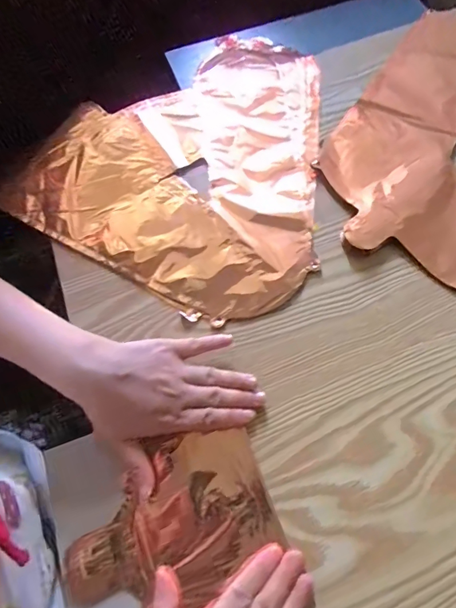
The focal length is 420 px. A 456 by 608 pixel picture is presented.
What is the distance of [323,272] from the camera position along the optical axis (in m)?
0.43

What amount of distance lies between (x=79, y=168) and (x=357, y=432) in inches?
16.00

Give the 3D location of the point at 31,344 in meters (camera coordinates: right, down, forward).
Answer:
(-0.155, 0.031, 0.343)

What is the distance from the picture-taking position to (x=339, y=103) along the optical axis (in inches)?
20.16

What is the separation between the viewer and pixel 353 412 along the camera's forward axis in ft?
1.24

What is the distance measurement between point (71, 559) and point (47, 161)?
0.40m

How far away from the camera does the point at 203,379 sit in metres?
0.38

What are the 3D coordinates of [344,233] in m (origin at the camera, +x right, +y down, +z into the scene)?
(0.122, -0.075, 0.434)

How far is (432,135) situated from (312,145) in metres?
0.15

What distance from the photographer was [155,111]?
516 millimetres

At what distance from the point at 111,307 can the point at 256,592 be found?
26.6 cm

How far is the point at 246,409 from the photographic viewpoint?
37.3 centimetres

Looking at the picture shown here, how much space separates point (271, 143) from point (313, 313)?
0.706ft

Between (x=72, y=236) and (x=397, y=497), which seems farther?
(x=72, y=236)

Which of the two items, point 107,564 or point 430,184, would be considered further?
point 430,184

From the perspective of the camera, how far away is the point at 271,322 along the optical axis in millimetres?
410

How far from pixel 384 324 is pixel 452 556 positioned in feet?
0.61

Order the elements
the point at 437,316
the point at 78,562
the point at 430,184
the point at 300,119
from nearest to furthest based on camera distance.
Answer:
the point at 78,562 < the point at 437,316 < the point at 430,184 < the point at 300,119

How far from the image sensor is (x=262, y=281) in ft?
1.39

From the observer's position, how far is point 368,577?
0.34 metres

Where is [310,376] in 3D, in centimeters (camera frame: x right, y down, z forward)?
(7.6, 6.5, 39.2)

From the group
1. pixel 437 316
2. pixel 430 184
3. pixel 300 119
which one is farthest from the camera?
pixel 300 119

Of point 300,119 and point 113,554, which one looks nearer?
point 113,554
